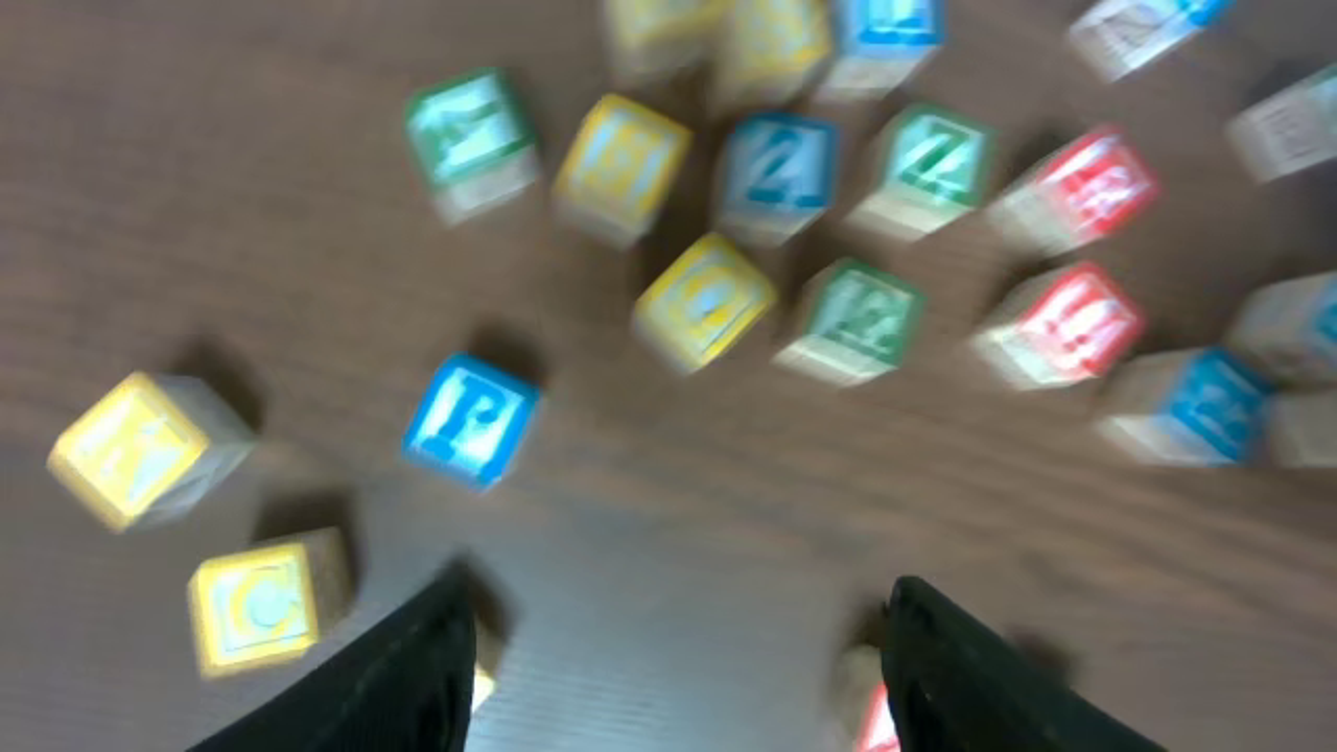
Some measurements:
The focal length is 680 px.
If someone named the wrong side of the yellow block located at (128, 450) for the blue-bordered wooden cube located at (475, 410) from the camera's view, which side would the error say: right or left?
left
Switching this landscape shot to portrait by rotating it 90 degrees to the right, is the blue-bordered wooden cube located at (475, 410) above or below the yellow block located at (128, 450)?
below
